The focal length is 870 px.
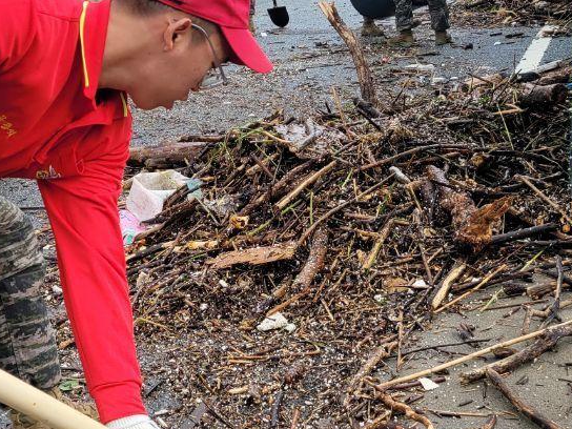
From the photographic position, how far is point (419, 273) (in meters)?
4.36

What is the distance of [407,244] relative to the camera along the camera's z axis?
15.0ft

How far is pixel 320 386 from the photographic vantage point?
351 centimetres

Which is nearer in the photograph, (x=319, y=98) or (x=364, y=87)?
(x=364, y=87)

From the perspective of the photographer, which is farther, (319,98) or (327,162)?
(319,98)

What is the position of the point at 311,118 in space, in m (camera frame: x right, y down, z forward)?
(0.17, -0.69, 6.35)

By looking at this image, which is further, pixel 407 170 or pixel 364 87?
pixel 364 87

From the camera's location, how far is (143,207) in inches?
214

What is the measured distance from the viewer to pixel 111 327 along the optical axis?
8.26ft

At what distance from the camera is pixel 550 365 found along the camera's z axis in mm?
3411

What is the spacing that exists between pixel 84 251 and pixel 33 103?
54 cm

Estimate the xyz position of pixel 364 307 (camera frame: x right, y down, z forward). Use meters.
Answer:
(0.36, 0.44, 4.12)

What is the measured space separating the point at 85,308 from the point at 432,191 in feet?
8.97

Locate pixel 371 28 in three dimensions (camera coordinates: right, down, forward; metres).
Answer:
(1.22, -2.71, 13.02)

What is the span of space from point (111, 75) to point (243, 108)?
21.0ft

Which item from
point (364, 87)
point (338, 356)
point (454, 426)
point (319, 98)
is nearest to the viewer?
point (454, 426)

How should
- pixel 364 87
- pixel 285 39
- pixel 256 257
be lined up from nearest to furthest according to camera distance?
pixel 256 257, pixel 364 87, pixel 285 39

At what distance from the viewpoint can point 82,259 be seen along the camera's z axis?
101 inches

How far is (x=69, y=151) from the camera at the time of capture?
2.50 meters

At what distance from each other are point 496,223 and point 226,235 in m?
1.42

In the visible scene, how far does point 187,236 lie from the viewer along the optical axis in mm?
4947

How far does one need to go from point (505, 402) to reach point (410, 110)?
156 inches

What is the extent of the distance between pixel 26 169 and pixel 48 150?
105mm
